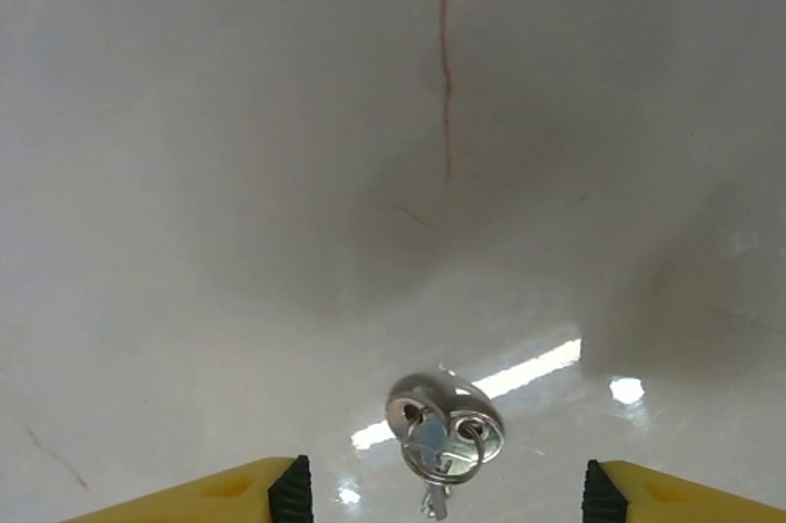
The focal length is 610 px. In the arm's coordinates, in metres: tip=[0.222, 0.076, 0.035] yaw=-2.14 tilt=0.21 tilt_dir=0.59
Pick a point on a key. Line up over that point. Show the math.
Key: pixel (443, 435)
Spot straight below the gripper: (471, 400)
Error right in the image: about -0.005 m
Error up in the image: about -0.008 m
Image right, in the arm's axes = (cos(yaw), sin(yaw)) = (cos(-2.14), sin(-2.14)) = (-0.539, -0.842)
Image up, in the arm's axes = (-sin(yaw), cos(yaw)) = (0.842, -0.539)
Move = error right * image right + error up * image up = -0.005 * (-0.539, -0.842) + (-0.008) * (0.842, -0.539) = (-0.004, 0.009) m
Goal = tip + move = (0.222, 0.076) + (-0.004, 0.009) = (0.218, 0.085) m
Distance to move = sqrt((-0.004)^2 + 0.009^2) = 0.010 m
Lined up before moving (within 0.02 m)? 0.010 < 0.02, so yes
